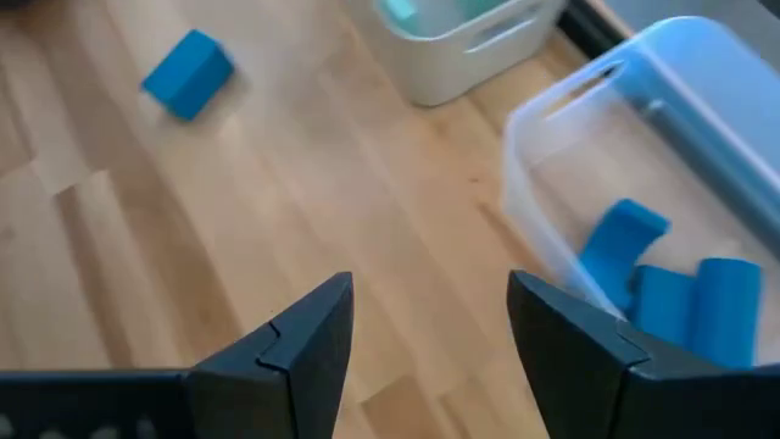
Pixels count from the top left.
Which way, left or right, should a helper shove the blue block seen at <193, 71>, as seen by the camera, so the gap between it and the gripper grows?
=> left
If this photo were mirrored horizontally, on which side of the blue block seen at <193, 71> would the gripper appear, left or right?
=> left
